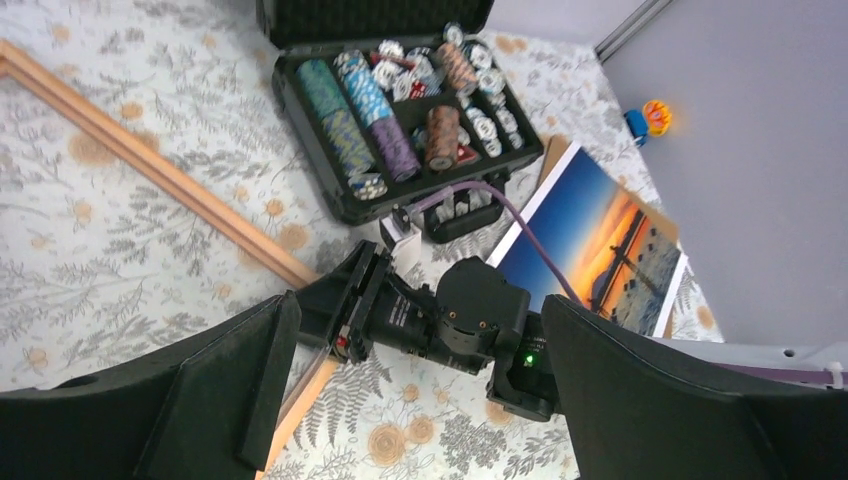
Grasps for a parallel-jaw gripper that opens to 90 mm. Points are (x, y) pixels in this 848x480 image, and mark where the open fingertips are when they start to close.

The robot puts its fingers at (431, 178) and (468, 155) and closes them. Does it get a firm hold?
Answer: No

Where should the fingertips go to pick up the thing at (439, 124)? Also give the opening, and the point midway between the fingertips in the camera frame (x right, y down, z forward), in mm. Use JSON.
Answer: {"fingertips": [[406, 150], [462, 140]], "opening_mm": 85, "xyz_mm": [12, -122, 526]}

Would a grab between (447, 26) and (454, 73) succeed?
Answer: No

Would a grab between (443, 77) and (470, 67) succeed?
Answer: Yes

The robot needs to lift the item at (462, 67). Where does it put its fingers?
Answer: [[440, 42], [468, 94]]

